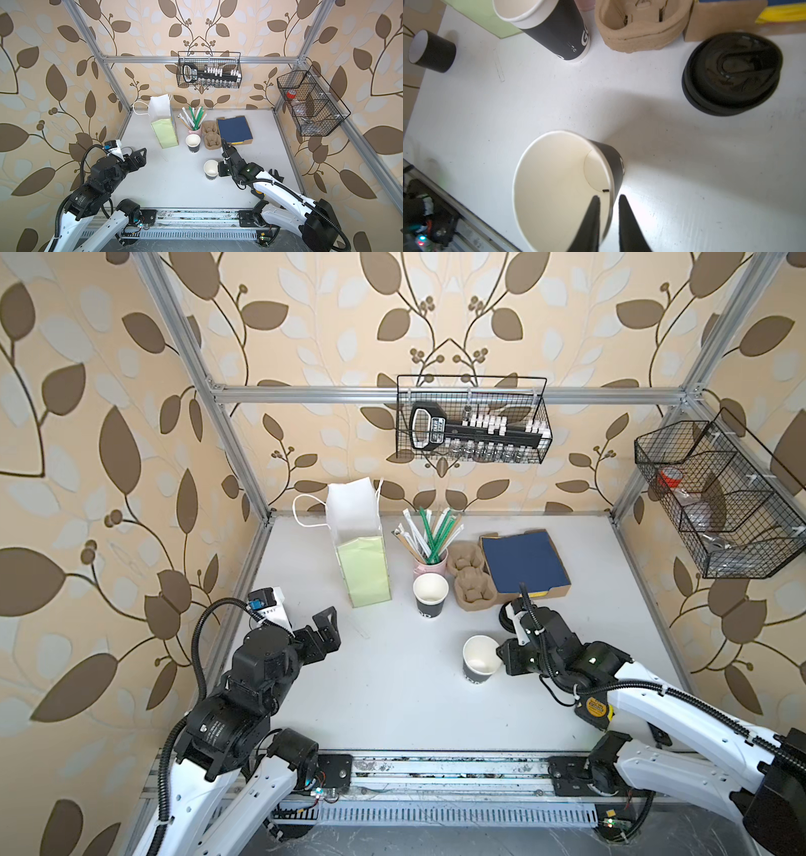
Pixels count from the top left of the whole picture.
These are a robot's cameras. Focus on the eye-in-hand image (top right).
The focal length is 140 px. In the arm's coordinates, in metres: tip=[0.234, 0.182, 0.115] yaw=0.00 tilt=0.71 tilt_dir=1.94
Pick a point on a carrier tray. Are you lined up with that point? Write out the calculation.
Carrier tray: pixel (640, 28)
Spot straight below the gripper: (631, 175)
Error right in the image ≈ 0.026 m
Error up in the image ≈ 0.147 m
Image right, in the arm's axes = (cos(yaw), sin(yaw)) = (cos(0.00), sin(0.00)) = (1.000, 0.000)
Image up, in the arm's axes = (-sin(yaw), cos(yaw)) = (0.000, 1.000)
Move = error right · image right + error up · image up = 0.026 · (1.000, 0.000) + 0.147 · (0.000, 1.000) = (0.026, 0.147) m
Goal = tip + move = (0.234, 0.182) + (0.026, 0.147) = (0.260, 0.329) m
Distance to move = √(0.026² + 0.147²) = 0.149 m
Lined up (within 0.02 m)? 0.149 ≥ 0.02, so no
